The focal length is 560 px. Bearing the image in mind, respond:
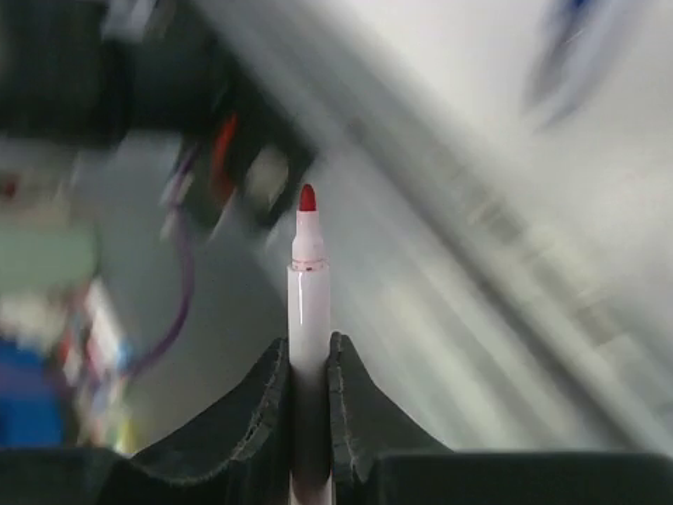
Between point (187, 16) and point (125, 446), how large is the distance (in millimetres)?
417

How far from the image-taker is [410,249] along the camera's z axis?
240mm

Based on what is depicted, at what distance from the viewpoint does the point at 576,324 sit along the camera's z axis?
0.18 m

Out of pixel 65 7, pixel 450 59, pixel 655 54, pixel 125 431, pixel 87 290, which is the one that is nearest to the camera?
pixel 655 54

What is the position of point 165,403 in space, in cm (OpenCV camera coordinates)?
(-14.9, 13.1, 47.5)

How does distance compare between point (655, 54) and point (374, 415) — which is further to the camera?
point (655, 54)

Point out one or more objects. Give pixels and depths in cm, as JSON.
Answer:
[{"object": "white pen barrel", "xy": [308, 304], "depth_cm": 12.0}]

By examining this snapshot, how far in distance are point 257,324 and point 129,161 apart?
0.768 feet

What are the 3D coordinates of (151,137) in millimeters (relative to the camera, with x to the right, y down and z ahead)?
(-106, -65, 317)

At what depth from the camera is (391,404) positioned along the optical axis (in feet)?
0.31

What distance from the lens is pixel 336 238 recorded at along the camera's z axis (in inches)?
10.98

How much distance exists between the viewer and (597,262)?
0.572ft

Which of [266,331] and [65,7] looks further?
[266,331]

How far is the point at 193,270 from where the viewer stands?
15.88 inches

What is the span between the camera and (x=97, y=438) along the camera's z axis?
0.59m

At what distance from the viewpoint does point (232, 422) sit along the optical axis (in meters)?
0.09

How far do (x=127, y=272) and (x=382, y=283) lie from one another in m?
0.34

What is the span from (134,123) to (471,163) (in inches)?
7.38
